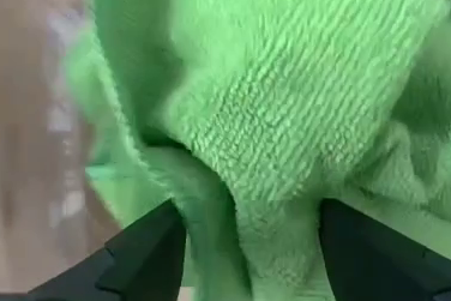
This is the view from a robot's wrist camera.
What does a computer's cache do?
It keeps frequently used data close at hand so it can be accessed faster.
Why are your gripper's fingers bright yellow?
They aren't yellow; the gripper fingers in view are black.
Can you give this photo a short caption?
Rumpled green fabric between gripper fingers
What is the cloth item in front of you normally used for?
Drying or wiping things
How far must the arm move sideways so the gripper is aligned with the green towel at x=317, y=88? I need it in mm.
12 millimetres right
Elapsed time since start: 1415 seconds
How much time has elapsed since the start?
1415 seconds have elapsed since the start.
